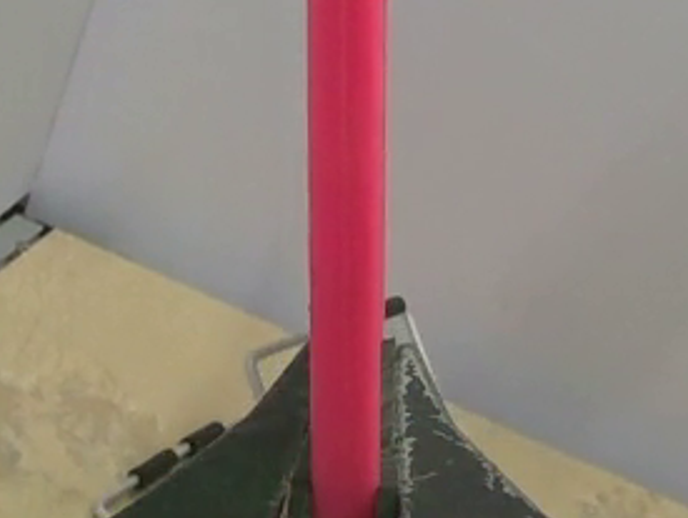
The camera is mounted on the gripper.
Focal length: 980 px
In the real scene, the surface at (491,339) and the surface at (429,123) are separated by 6.3 inches, point to point.
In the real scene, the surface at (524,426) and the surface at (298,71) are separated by 11.8 inches, point to point.
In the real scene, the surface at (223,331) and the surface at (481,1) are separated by 10.4 inches, point to point.
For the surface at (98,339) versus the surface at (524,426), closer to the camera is the surface at (98,339).
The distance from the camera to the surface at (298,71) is 25.3 inches.
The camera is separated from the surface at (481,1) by 23.9 inches.
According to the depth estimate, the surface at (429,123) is 25.2 inches from the camera.
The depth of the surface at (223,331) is 24.5 inches.
